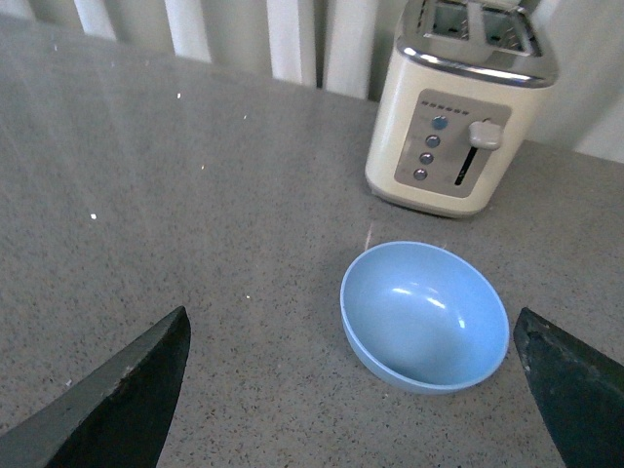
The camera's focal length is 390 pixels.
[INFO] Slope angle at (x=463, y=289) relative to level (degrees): 70 deg
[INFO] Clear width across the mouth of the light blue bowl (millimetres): 130 mm
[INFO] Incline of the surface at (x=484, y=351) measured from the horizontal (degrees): 67 deg
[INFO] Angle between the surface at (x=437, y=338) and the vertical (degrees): 73 deg
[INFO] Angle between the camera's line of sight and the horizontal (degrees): 44 deg
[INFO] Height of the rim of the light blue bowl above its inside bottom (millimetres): 53 mm
